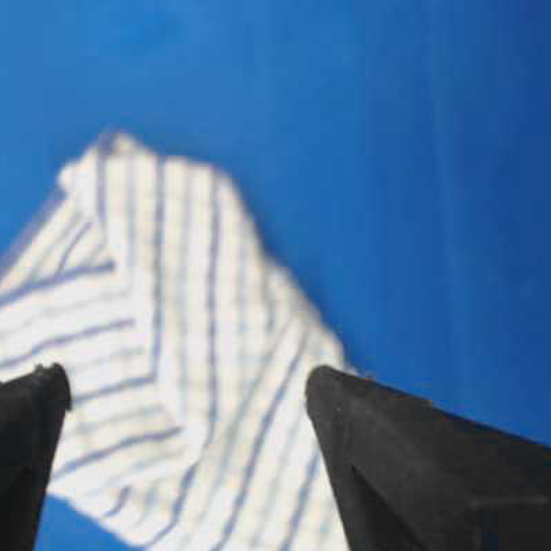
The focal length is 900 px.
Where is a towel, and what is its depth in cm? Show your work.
Location: (139, 283)
Endpoints: (54, 493), (316, 312)
Size in the image = sqrt((316 - 54)**2 + (493 - 312)**2) = 318 px
Actual size ~ 14.3 cm
Distance from the camera = focal length * actual size / size in the image = 900 * 14.3 / 318 = 40.5 cm
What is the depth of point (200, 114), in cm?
42.5
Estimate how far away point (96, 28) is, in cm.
42.1
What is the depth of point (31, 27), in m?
0.416
